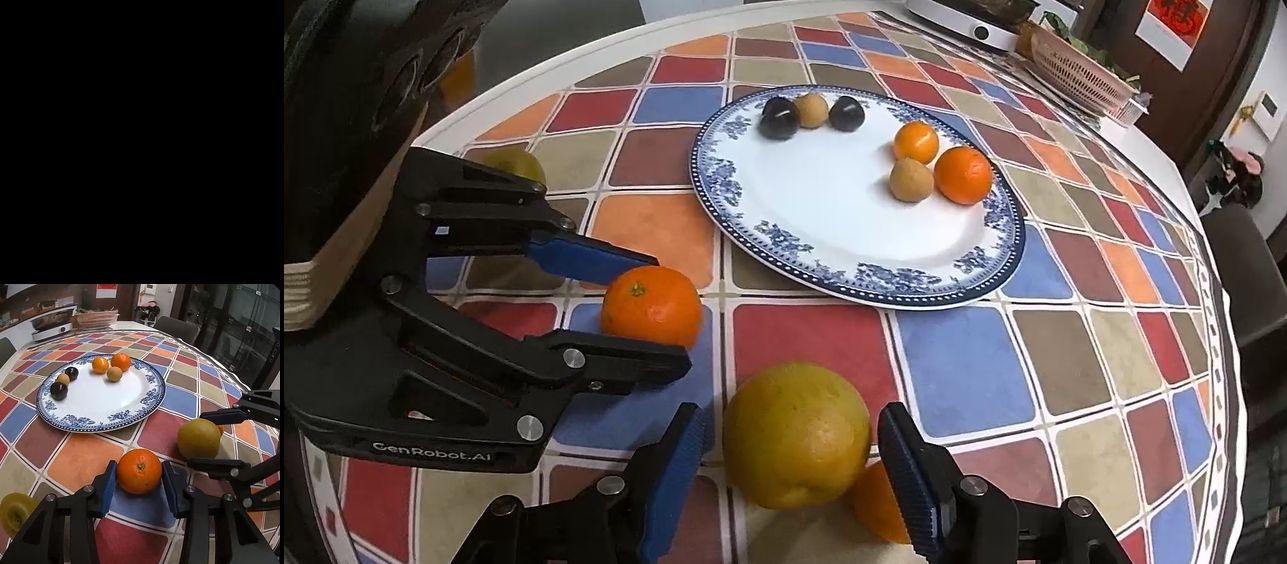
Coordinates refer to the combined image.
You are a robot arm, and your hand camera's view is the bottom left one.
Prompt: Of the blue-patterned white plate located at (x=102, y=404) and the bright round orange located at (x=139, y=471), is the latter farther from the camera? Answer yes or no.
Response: No

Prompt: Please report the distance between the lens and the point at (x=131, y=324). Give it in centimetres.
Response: 72.9

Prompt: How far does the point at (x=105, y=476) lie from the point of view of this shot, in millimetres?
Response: 89

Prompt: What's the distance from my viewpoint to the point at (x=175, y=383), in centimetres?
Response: 24.7

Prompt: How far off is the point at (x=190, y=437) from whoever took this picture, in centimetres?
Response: 12.0

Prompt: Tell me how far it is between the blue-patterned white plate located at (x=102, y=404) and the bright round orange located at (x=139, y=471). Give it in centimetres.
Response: 11.6

